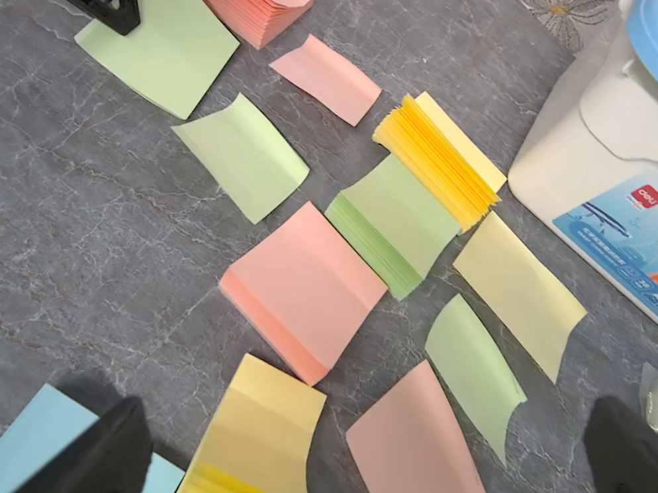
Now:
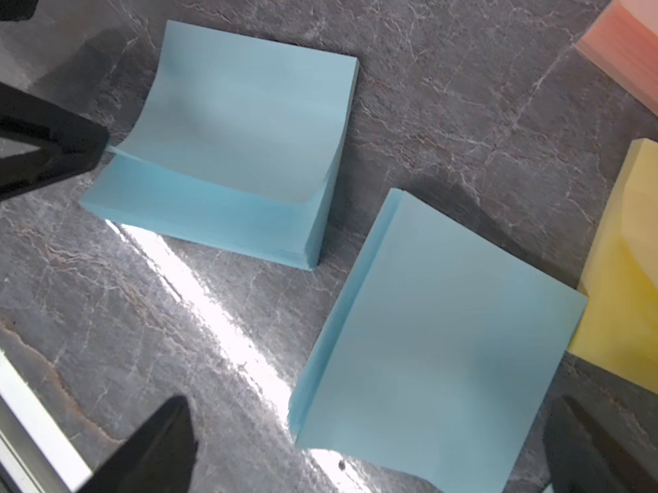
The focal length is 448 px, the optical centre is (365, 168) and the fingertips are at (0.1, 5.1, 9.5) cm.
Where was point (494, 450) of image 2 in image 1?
out of view
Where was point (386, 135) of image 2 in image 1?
[61, 341]
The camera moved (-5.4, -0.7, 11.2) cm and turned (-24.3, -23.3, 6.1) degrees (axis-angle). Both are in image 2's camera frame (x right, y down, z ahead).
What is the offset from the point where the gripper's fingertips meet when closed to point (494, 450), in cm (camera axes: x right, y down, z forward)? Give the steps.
Match in image 1: out of view, so can't triangulate
Estimated depth ≈ 15.4 cm
Right of the camera ≈ 4.4 cm
Down from the camera ≈ 9.1 cm
From the fingertips = (right, down, depth) − fingertips = (4.4, 9.1, 15.4) − (0.1, 5.1, 9.5) = (4.3, 4.0, 5.9) cm
If I closed now, would that point be between the fingertips? no
